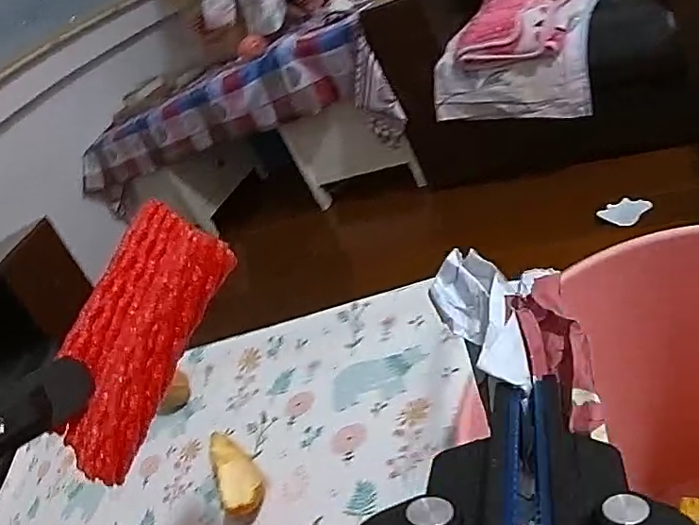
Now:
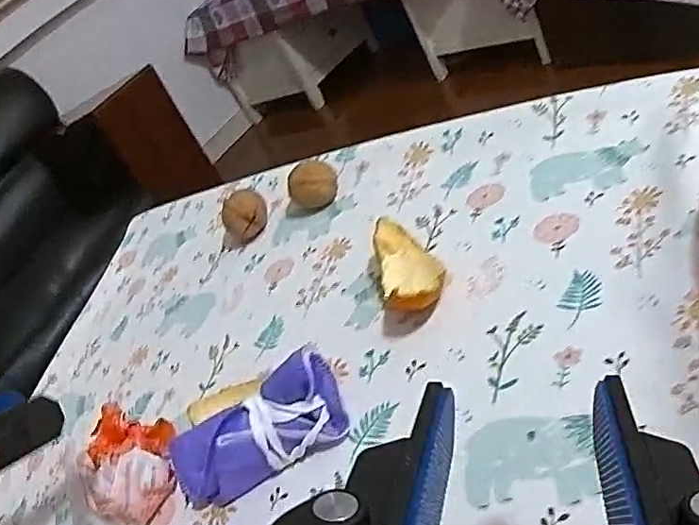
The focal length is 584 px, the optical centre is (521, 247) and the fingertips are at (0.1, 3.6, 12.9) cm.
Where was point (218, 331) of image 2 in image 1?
[108, 519]
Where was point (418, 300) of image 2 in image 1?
[241, 509]
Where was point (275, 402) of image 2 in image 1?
out of view
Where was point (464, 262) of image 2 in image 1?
[280, 470]
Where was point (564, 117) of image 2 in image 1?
[363, 324]
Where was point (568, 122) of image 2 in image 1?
[365, 329]
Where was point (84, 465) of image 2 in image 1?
out of view
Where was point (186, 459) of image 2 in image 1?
out of view
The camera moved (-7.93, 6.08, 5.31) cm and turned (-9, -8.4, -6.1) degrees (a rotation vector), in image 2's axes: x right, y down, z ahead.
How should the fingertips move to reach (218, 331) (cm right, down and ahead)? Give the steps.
Same point in image 1: (108, 519)
Lens distortion: too large to triangulate
Estimated depth ≈ 32.0 cm
Right of the camera ≈ -18.6 cm
Down from the camera ≈ 5.2 cm
From the fingertips = (right, down, depth) − fingertips = (-18.6, 5.2, 32.0) − (0.1, 3.6, 12.9) = (-18.7, 1.6, 19.1) cm
Would closing now pinch that exact spot? no
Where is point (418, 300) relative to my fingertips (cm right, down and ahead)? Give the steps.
Same point in image 1: (241, 509)
Lens distortion: too large to triangulate
Estimated depth ≈ 26.8 cm
Right of the camera = (x − centre x) × depth / focal length = (418 − 521) × 26.8 / 584 = -4.7 cm
Down from the camera = (y − centre y) × depth / focal length = (300 − 247) × 26.8 / 584 = 2.4 cm
From the fingertips = (right, down, depth) − fingertips = (-4.7, 2.4, 26.8) − (0.1, 3.6, 12.9) = (-4.8, -1.2, 13.9) cm
Would closing now pinch that exact spot? no
